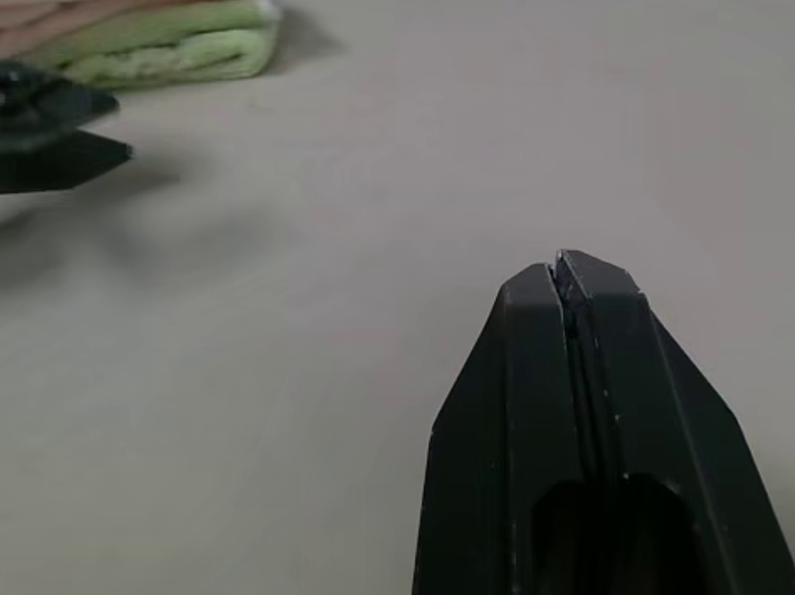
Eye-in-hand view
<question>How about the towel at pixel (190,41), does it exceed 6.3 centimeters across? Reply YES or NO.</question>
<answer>NO</answer>
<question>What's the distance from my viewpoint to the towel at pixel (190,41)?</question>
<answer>It's roughly 38.7 centimeters from the lens.</answer>
